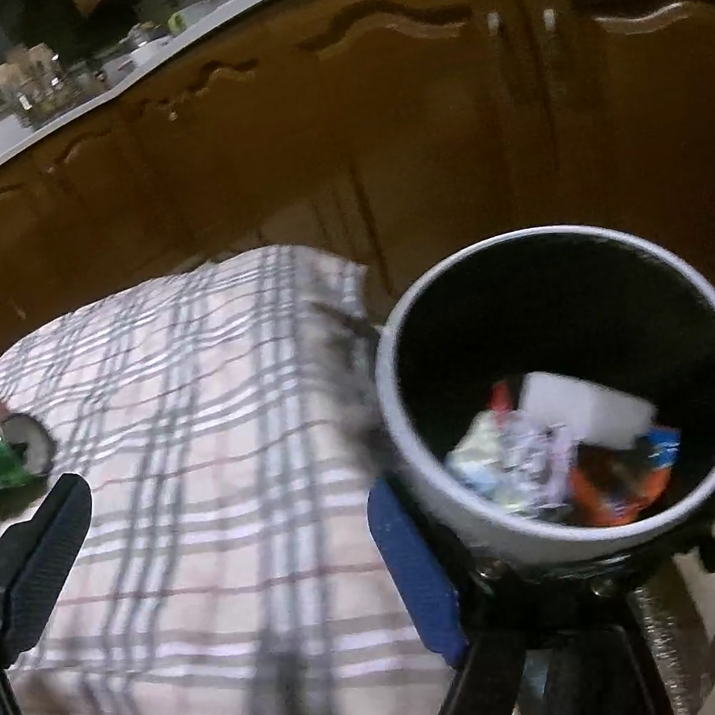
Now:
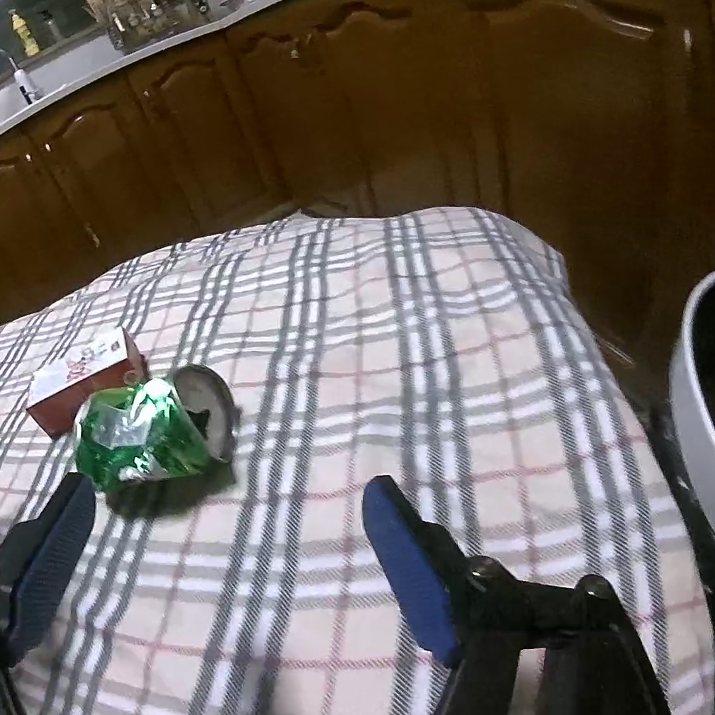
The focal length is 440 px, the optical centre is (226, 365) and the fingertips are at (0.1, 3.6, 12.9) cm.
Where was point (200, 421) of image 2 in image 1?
[19, 450]
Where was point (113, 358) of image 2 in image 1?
out of view
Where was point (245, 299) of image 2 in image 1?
[79, 359]
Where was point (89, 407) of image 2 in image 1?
out of view
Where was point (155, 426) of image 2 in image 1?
out of view
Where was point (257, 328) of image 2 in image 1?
[81, 380]
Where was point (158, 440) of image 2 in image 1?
out of view
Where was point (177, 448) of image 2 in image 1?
[5, 469]
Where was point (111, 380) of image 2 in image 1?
out of view
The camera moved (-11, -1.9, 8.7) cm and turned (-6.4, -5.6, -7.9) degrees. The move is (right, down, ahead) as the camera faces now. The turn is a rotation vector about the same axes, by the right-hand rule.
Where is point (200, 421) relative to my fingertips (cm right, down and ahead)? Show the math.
Match in image 1: (19, 450)
Lens distortion: too large to triangulate
Depth ~ 21.3 cm
Right of the camera = (x - centre x) * depth / focal length = (200 - 226) * 21.3 / 440 = -1.3 cm
Down from the camera = (y - centre y) * depth / focal length = (421 - 365) * 21.3 / 440 = 2.7 cm
From the fingertips = (right, down, depth) - fingertips = (-1.3, 2.7, 21.3) - (0.1, 3.6, 12.9) = (-1.4, -0.9, 8.4) cm
Between the fingers? no
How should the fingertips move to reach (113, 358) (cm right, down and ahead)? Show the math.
Match in image 1: out of view, so can't triangulate
Depth ~ 28.5 cm
Right of the camera ~ -7.5 cm
Down from the camera ~ -0.4 cm
From the fingertips = (right, down, depth) - fingertips = (-7.5, -0.4, 28.5) - (0.1, 3.6, 12.9) = (-7.6, -4.0, 15.6) cm
Between the fingers? no
